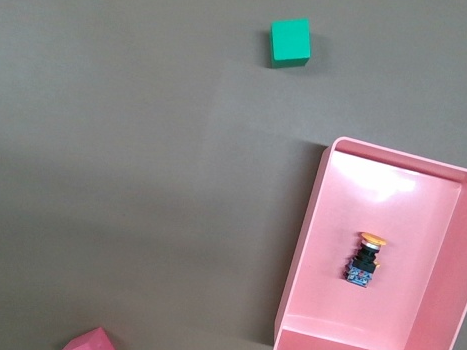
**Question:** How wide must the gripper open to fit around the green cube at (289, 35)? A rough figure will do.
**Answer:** 2 in.

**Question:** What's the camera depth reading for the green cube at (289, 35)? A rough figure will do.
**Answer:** 20 in.

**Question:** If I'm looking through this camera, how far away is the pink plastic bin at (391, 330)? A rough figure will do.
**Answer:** 25 in.

